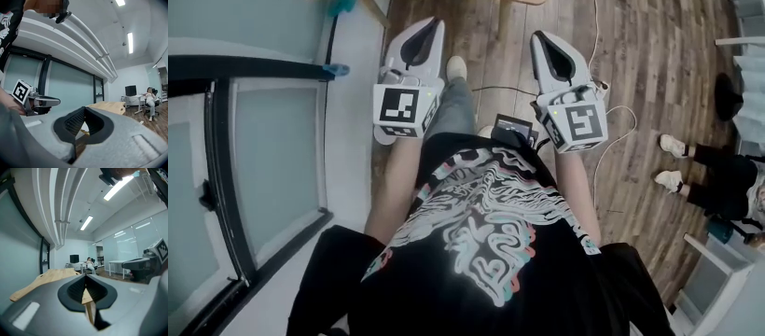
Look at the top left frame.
- Tell me the distance from the viewpoint to the table at x=109, y=106. I need it in centimetres. Leave out the unit.
= 95
- Quick one: depth of the spot at pixel x=129, y=84 in centimetres? Leave out the unit.
= 250
- Compute the depth of the spot at pixel x=96, y=52 in camera coordinates. I need it in centimetres. Leave out the unit.
= 114
- Please identify which of the spot at pixel x=114, y=63 and the spot at pixel x=124, y=101 is nearest the camera.
= spot at pixel x=124, y=101
- Check whether the distance from the camera to the spot at pixel x=53, y=105 exceeds 35 cm.
= No
- Would you say the spot at pixel x=109, y=39 is behind the spot at pixel x=106, y=60, depth-wise, from the camera's view?
= No
- Now find how far the spot at pixel x=124, y=101 is from the table at x=109, y=106. I need it in centimetres. Leave out the unit.
= 240
